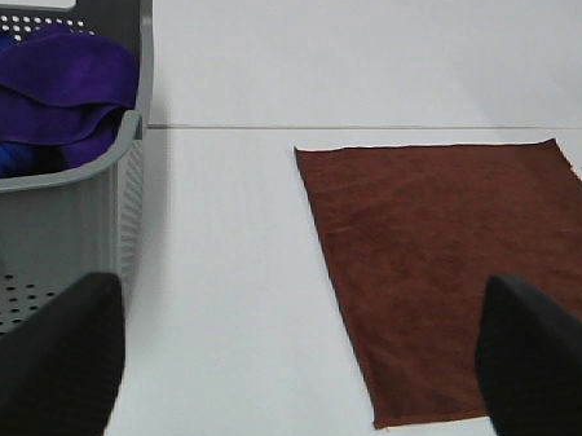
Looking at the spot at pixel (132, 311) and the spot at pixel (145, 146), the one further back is the spot at pixel (145, 146).
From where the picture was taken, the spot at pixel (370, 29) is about 970mm away.
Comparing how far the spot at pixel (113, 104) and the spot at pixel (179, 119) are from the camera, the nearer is the spot at pixel (113, 104).
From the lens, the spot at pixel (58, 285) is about 395mm away.
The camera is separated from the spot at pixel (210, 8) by 959mm.
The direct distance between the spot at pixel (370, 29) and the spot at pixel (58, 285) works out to 715mm.
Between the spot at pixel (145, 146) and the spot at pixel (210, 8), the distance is 372mm.
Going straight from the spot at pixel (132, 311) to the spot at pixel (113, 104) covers 175mm.
